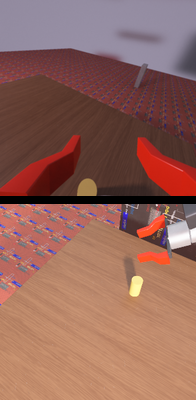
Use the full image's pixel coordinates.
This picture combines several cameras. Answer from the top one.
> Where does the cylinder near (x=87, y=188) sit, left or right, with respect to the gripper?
Confirmed: left.
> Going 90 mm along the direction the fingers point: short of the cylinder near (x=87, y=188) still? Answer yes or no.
No
